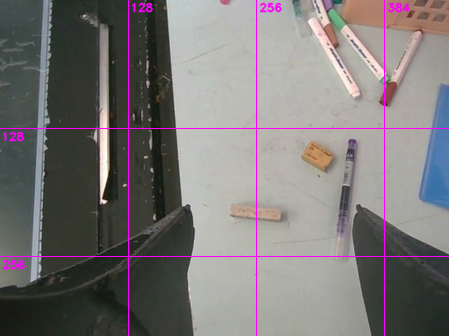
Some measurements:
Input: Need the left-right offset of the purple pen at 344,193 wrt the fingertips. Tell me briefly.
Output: 7.9 centimeters to the right, approximately.
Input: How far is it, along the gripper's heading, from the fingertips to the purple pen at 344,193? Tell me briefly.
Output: Around 14.6 centimeters forward.
